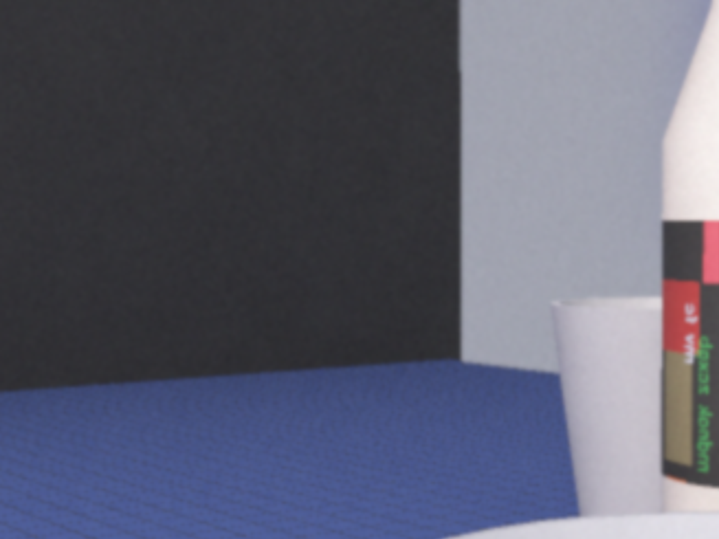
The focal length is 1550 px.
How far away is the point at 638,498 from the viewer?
1.770 ft

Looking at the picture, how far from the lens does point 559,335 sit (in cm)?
55.8

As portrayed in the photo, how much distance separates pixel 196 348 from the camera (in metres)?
1.122

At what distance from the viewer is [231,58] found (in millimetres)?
1132

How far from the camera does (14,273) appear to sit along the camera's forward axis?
1.047m

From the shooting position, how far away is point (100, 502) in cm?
63.9

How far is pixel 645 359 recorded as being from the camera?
53.0 cm

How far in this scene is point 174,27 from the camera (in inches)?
43.56

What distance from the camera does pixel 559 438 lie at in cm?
80.2
